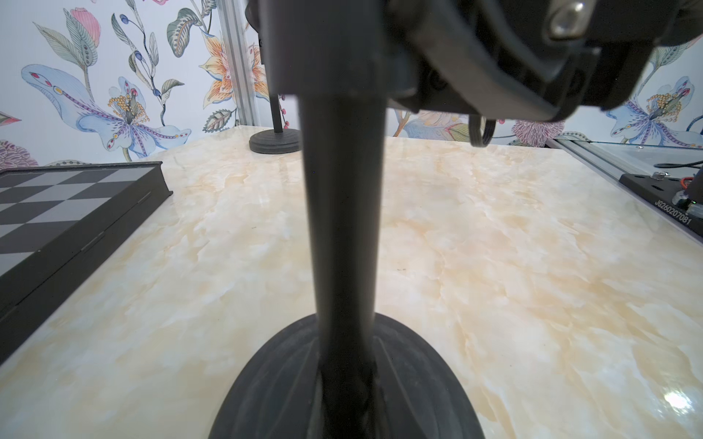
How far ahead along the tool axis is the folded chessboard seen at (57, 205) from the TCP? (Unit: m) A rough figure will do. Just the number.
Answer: 0.12
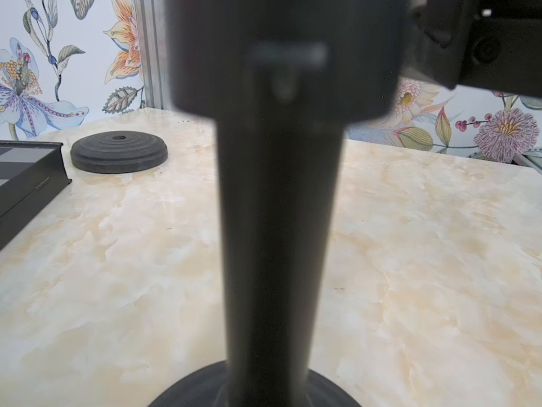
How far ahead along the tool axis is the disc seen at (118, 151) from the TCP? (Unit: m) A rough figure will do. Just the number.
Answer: 0.29
